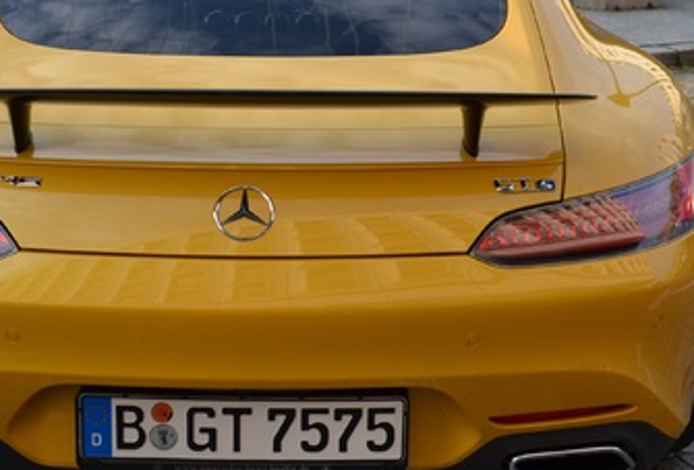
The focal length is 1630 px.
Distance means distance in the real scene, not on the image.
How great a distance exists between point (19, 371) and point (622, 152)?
4.17ft

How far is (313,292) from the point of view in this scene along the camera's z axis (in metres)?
2.98

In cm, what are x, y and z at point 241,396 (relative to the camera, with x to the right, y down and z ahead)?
(-20, 30, 303)

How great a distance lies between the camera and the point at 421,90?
320 cm

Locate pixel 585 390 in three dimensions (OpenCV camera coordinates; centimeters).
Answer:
(45, 30, 315)

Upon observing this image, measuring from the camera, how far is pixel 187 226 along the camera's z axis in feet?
9.87

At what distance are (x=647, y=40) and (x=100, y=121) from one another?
29.3 feet

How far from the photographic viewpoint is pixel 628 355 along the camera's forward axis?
10.4ft

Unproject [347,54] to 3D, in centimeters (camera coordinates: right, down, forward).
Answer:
(0, -39, 349)

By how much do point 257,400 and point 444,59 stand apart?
2.92ft

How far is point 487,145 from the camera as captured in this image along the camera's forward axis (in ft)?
10.2

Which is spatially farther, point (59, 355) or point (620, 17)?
point (620, 17)

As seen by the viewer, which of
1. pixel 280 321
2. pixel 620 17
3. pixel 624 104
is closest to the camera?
pixel 280 321

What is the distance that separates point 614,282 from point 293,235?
63cm

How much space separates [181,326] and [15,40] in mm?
912

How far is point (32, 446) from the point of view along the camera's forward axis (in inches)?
121

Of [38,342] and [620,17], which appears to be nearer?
[38,342]

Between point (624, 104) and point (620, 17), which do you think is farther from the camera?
point (620, 17)

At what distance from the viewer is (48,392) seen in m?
3.03

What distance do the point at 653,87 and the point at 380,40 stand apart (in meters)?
0.68

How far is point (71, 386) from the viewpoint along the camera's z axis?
3018 mm

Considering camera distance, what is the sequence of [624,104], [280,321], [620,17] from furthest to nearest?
[620,17]
[624,104]
[280,321]

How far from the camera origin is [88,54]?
343cm
